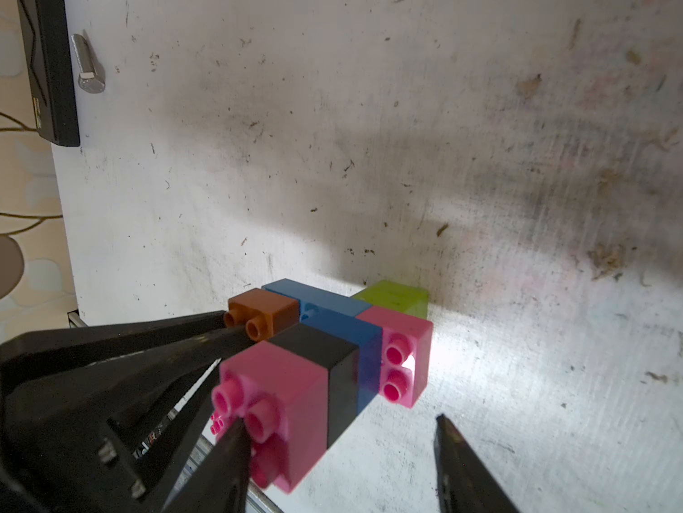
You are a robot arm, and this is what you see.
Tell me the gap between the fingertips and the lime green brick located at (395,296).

8.8 centimetres from the fingertips.

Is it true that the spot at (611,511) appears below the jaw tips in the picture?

Yes.

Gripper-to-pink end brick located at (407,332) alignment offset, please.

Adjust 2.7 centimetres right and 0.4 centimetres up.

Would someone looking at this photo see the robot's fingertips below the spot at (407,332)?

Yes.

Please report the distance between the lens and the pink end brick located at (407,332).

Around 13.3 centimetres.

